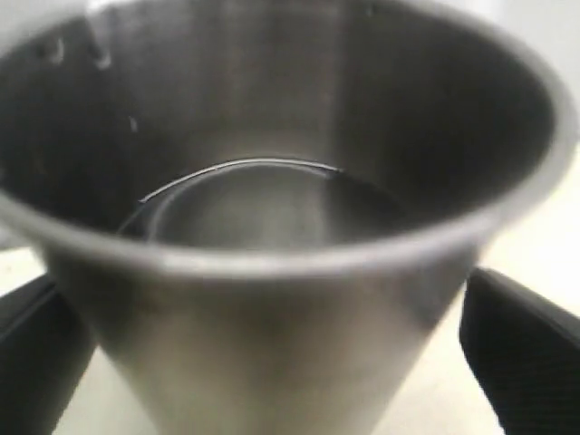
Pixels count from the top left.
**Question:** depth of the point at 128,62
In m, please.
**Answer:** 0.104

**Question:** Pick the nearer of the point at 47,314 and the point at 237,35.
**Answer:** point at 47,314

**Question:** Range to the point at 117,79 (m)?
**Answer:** 0.104

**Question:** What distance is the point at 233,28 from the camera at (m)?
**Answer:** 0.113

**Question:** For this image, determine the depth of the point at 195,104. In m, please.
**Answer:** 0.121

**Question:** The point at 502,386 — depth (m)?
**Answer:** 0.102

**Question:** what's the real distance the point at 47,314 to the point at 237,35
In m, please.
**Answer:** 0.079

